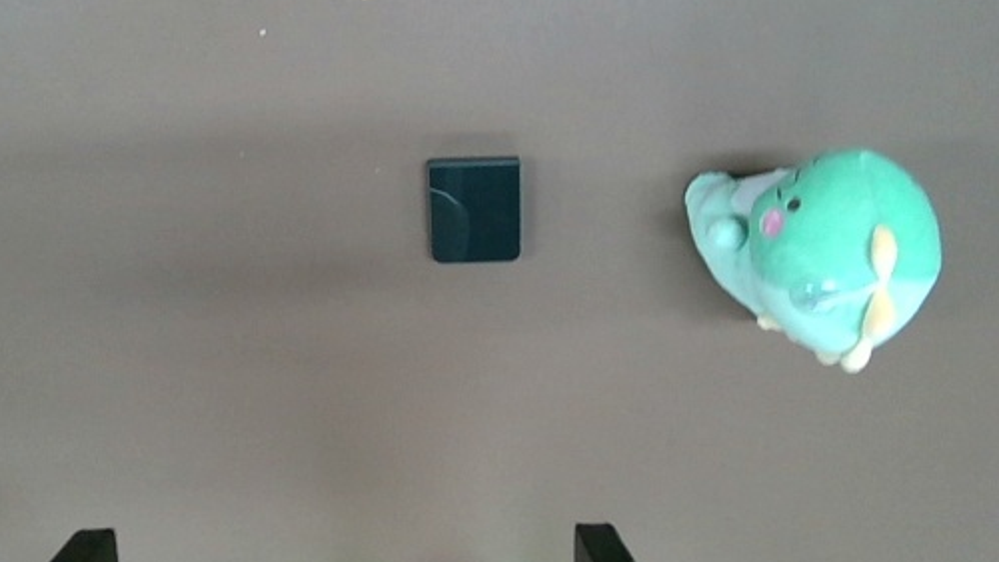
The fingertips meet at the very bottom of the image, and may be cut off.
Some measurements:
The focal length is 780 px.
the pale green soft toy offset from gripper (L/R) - right: 0.26 m
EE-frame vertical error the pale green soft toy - up: 0.04 m
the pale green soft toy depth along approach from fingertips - 0.28 m
